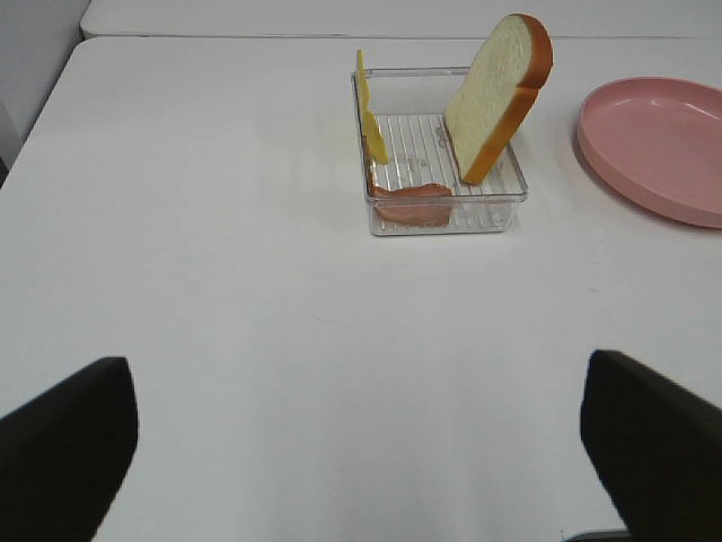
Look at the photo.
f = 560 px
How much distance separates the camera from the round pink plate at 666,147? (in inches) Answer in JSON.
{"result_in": 22.3}

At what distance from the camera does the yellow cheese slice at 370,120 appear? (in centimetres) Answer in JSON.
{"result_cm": 52.4}

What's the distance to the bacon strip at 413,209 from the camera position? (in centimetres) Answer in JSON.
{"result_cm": 46.6}

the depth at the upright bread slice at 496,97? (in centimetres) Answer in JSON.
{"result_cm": 47.9}

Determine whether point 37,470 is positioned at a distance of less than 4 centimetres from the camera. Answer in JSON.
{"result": false}

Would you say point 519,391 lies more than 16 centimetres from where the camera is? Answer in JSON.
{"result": true}

